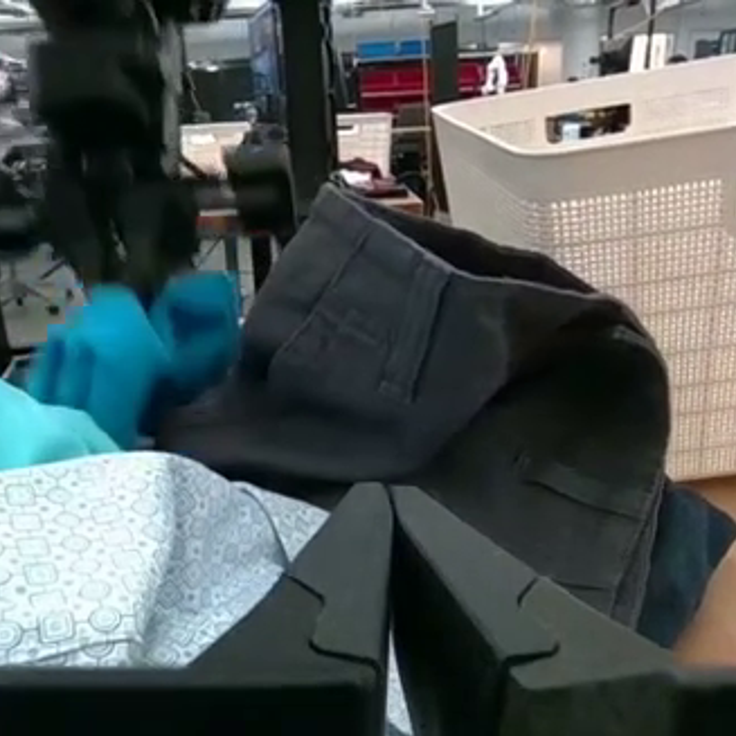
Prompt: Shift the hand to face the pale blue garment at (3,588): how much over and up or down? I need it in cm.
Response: left 8.8, down 4.8

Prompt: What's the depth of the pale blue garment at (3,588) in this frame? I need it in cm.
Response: 17.8

